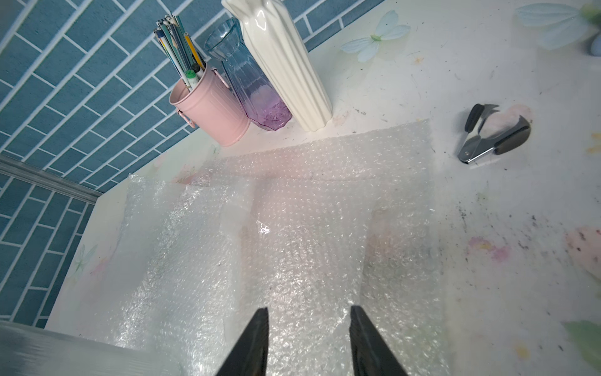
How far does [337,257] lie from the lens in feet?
0.782

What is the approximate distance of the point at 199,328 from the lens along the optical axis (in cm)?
28.7

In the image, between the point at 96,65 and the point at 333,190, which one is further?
the point at 96,65

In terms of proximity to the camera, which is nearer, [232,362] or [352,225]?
[232,362]

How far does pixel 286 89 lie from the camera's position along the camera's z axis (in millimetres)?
280

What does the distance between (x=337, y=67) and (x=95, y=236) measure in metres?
0.740

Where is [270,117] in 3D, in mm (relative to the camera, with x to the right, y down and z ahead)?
(-56, -125, 369)

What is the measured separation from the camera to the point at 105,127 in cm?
55.0

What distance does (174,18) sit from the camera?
338 millimetres

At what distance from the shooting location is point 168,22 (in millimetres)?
335

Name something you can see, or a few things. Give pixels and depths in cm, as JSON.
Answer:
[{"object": "purple vase", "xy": [259, 97], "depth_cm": 34.1}, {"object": "staple remover", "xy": [495, 140], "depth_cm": 20.4}, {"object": "white ribbed vase", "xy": [286, 65], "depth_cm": 25.5}]

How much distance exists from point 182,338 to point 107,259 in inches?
14.04

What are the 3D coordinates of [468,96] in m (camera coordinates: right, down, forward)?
(0.196, -0.109, 0.250)

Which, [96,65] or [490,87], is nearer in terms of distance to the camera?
[490,87]

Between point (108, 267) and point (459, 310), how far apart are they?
65.0 cm

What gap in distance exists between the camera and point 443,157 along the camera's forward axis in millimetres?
233

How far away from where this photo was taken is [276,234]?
29.2 cm

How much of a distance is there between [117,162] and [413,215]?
2.647 feet
